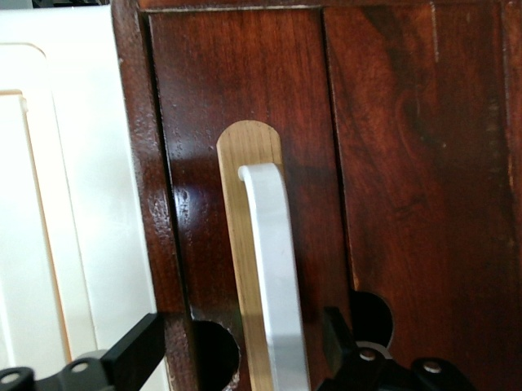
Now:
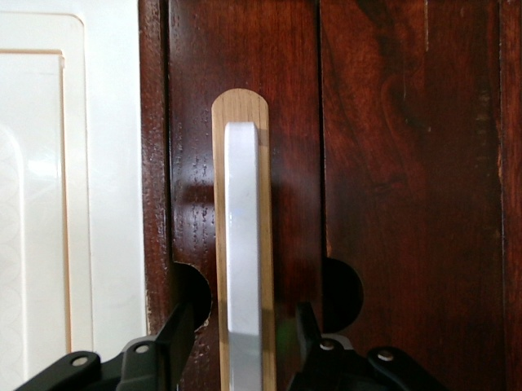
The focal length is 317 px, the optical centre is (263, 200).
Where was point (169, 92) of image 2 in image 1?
[163, 130]
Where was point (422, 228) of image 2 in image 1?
[443, 247]
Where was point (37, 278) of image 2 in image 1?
[31, 365]
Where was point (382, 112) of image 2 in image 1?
[398, 131]
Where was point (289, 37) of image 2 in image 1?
[294, 56]
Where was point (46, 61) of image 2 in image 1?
[5, 105]
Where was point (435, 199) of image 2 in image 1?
[454, 216]
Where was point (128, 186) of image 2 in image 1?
[128, 244]
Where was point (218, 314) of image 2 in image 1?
[247, 367]
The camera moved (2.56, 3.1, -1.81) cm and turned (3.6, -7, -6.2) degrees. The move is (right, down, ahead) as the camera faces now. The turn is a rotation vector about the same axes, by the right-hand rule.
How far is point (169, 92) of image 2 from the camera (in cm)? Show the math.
Match in image 1: (163, 130)
Lens distortion: small
Corrected for the turn = (163, 130) rotated by (-3.6, 7, 6.2) degrees = (212, 144)
Parallax in y = 144 - 92 = 52 px
Pixels from centre = 144 - 200 = -56 px
Depth = (focal length * move down - pixels from centre * move ahead) / parallax = (317 * 3.1 - (-56) * (-1.81)) / 52 = (982.7 - 101.36) / 52 = 881.34 / 52 = 16.9 cm
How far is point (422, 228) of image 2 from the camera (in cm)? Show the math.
Match in image 1: (443, 247)
Lens distortion: small
Corrected for the turn = (443, 247) rotated by (-3.6, 7, 6.2) degrees = (493, 296)
Parallax in x = 493 - 422 = 71 px
Pixels from centre = 493 - 263 = 230 px
Depth = (focal length * move right - pixels from centre * move ahead) / parallax = (317 * 2.56 - 230 * (-1.81)) / 71 = (811.52 - (-416.3)) / 71 = 1227.82 / 71 = 17.3 cm
